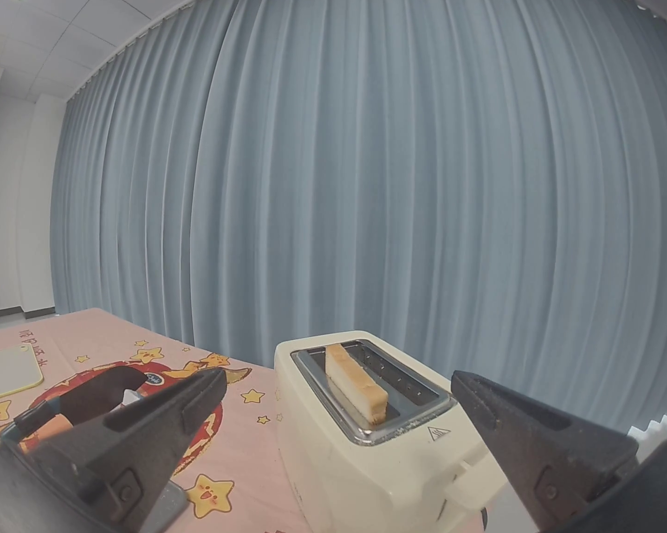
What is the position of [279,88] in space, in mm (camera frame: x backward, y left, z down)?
(-921, 251, -808)

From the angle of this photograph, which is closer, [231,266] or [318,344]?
[318,344]

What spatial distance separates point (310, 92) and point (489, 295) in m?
1.122

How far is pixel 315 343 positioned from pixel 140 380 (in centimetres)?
34.2

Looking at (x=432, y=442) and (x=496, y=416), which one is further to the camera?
(x=432, y=442)

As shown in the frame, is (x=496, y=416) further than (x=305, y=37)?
No

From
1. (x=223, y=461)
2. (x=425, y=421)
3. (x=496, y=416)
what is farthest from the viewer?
(x=223, y=461)

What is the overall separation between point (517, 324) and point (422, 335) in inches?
15.14

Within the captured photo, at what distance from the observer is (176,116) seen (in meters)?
1.097

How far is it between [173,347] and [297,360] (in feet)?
1.596

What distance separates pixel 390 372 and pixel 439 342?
2.602ft

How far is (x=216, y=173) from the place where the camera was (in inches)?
42.51

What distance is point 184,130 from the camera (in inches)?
43.49

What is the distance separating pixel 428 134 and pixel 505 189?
14.23 inches

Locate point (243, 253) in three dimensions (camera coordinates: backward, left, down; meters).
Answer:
(-1.091, 0.421, -0.061)

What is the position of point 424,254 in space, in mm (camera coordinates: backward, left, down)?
(-863, -337, -42)

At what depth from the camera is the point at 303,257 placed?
96.9 cm

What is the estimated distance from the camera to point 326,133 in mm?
913

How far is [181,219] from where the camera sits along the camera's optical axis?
1111 mm

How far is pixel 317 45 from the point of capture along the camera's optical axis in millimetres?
870

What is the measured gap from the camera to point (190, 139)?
3.496ft

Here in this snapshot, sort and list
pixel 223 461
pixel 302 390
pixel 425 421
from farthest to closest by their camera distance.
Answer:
pixel 223 461 > pixel 302 390 > pixel 425 421

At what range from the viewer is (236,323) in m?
1.114
